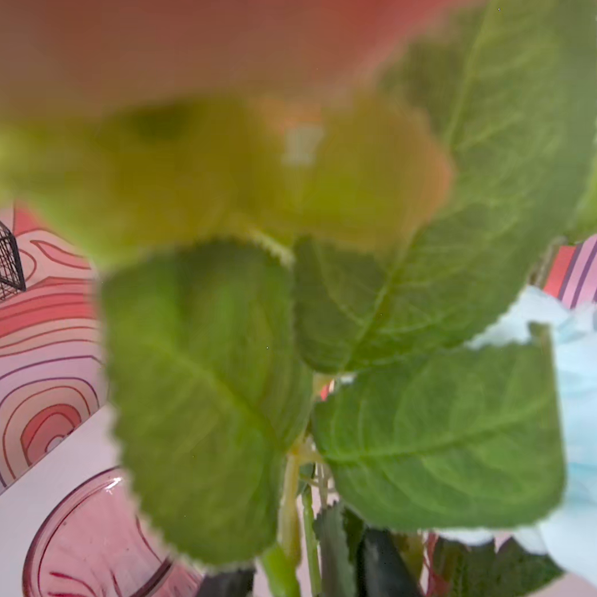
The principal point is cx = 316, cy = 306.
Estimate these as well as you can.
Relative to the point where the closed fingertips meet, find the position of the pink vase along the camera axes x right, y down, z forward. Give the answer in centimetres.
(-8.1, 9.5, 12.1)

